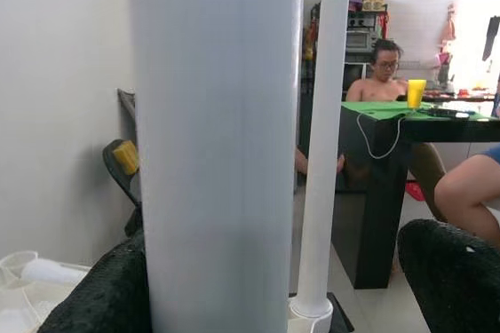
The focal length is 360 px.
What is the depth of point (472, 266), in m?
0.072
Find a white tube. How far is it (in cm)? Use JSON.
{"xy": [216, 51], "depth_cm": 6.1}
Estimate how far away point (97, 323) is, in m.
0.060
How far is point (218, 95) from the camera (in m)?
0.063
